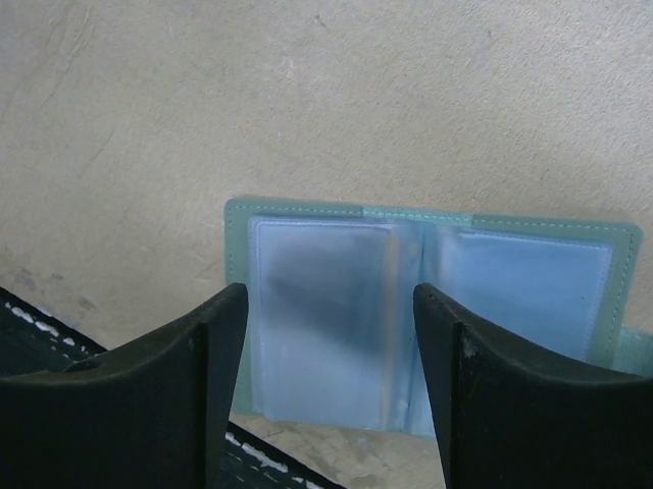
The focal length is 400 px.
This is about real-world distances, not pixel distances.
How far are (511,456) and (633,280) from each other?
0.385ft

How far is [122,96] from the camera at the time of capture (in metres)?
0.171

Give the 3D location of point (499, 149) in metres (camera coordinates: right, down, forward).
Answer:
(0.062, -0.038, 0.149)

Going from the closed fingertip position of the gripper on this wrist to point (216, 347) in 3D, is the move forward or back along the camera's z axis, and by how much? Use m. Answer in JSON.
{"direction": "back", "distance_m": 0.039}

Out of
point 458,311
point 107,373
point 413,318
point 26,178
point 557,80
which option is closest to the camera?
point 107,373

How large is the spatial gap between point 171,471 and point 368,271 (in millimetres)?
105

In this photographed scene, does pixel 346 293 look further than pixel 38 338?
No

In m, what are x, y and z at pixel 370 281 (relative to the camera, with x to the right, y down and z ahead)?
(0.016, 0.013, 0.168)

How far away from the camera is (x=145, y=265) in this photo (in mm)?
190

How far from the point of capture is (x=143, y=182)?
7.05 inches

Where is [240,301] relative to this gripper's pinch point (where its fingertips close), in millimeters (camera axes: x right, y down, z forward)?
(-30, 1, -14)

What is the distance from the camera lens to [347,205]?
16.4 centimetres

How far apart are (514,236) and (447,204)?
2.8cm

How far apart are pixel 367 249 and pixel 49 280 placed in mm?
165

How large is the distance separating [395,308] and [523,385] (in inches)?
4.15

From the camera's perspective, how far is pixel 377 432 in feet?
0.620

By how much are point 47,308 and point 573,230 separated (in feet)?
0.822

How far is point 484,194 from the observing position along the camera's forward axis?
0.154m

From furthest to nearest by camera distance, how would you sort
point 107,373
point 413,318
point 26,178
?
point 26,178 > point 413,318 > point 107,373

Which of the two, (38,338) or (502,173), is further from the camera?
(38,338)

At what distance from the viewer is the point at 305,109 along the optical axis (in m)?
0.158

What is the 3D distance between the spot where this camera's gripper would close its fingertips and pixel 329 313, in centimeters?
2.9

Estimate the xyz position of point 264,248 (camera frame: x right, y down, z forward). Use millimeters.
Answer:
(-30, -1, 174)

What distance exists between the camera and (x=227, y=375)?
120mm

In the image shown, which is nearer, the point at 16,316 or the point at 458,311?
the point at 458,311

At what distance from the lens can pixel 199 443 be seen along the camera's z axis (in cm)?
9.6

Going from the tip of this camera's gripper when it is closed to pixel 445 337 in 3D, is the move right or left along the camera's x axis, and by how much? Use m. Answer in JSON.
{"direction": "right", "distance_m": 0.032}
